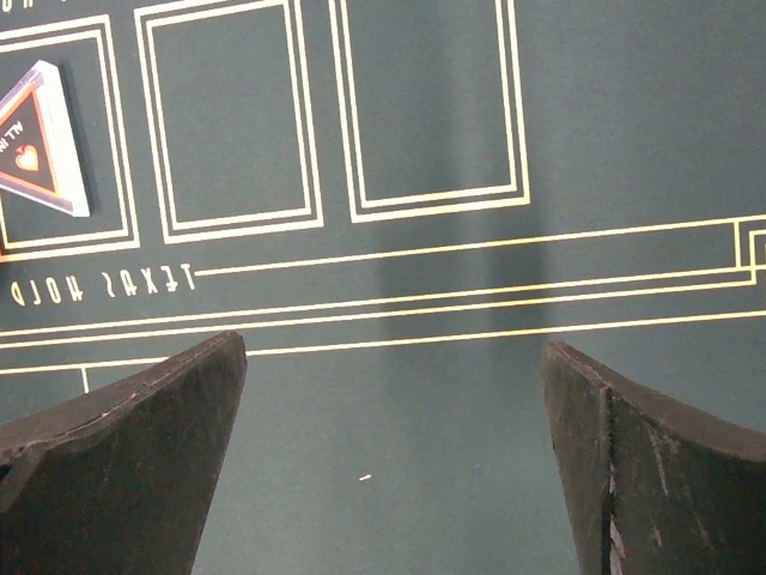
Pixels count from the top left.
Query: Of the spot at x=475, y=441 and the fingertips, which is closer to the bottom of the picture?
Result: the spot at x=475, y=441
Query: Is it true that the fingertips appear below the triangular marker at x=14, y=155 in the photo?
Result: yes
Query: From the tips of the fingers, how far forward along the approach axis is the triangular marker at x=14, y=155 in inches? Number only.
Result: 5
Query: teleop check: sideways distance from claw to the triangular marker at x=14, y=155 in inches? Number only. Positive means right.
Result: -7
